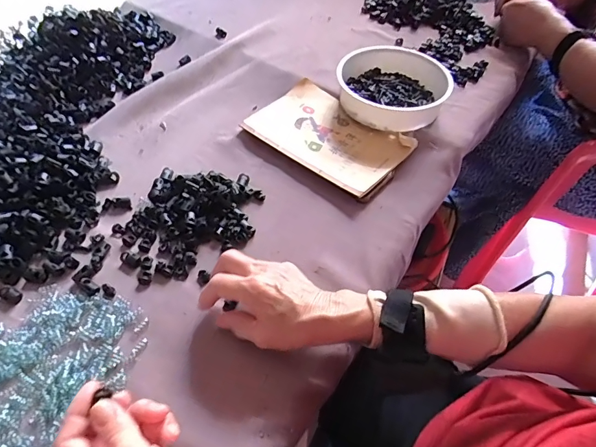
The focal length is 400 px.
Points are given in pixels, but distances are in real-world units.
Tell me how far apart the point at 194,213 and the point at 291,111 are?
231 millimetres

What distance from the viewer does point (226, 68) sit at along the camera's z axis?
67.0 cm

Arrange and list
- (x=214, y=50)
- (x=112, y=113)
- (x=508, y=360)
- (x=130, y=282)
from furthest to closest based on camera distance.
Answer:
(x=214, y=50), (x=112, y=113), (x=130, y=282), (x=508, y=360)

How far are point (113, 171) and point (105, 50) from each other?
256mm

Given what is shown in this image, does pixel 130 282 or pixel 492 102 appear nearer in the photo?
pixel 130 282

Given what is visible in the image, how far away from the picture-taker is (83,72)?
614 mm

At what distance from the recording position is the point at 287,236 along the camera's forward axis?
46.3 cm

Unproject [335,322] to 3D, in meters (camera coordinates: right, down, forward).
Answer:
(0.032, 0.084, 0.339)

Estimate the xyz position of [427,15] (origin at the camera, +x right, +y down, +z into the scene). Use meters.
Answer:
(0.260, -0.419, 0.796)

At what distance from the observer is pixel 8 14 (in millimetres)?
746

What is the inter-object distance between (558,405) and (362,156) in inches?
13.95

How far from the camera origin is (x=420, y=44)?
726 mm

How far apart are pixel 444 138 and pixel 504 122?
1.114 ft

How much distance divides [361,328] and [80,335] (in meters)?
0.258

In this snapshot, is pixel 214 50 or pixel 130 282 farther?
pixel 214 50

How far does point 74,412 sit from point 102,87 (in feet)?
1.624

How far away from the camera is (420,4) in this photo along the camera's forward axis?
81.2 cm

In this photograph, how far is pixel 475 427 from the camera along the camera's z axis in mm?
351

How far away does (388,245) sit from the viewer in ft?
1.508

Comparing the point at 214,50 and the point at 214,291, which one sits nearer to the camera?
the point at 214,291

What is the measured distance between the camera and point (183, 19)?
0.761 meters

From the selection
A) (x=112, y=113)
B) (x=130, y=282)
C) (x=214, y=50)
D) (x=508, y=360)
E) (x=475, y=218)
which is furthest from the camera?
(x=475, y=218)

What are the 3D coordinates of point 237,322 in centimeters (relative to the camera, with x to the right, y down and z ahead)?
(-5.5, 9.1, 37.0)
